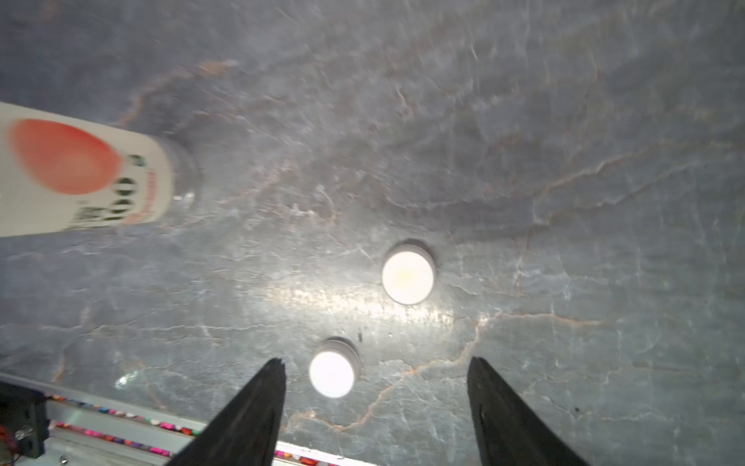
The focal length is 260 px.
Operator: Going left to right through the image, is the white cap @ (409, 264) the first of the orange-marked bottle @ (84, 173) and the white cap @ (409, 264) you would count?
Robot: no
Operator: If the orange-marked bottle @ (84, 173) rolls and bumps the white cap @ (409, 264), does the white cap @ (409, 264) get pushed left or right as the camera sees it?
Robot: right
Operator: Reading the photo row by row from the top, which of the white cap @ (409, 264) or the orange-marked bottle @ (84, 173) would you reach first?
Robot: the orange-marked bottle
